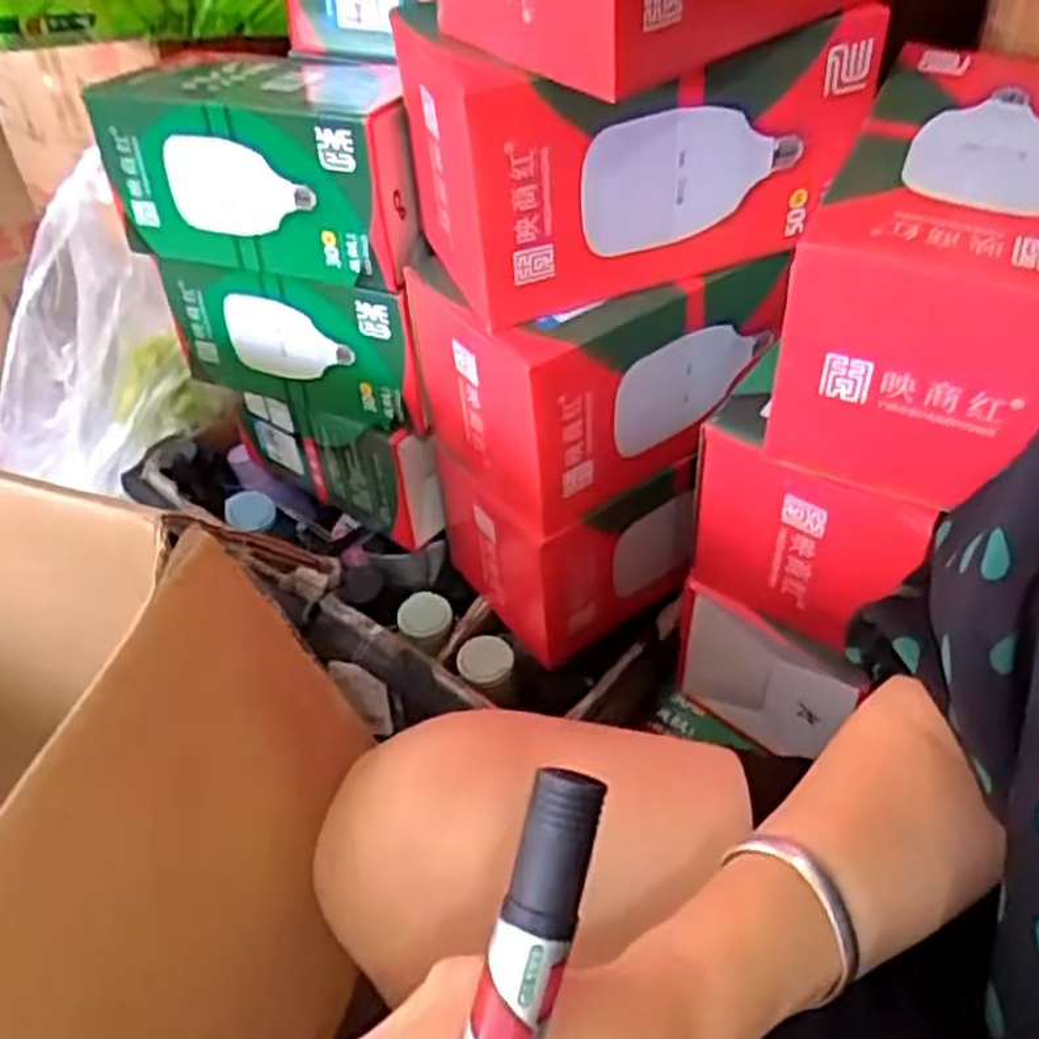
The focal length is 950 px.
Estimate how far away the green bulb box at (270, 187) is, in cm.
60.2
